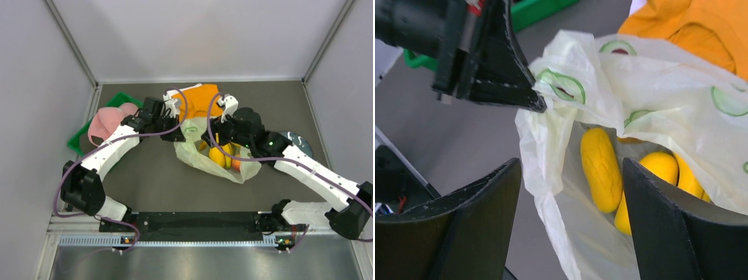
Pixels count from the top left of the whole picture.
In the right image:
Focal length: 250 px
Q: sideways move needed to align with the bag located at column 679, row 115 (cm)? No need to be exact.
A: 9 to the right
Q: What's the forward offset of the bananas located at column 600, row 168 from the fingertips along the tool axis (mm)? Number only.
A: 98
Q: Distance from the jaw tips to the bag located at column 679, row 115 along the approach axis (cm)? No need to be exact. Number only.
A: 7
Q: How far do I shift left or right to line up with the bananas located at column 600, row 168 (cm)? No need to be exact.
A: 4 to the right
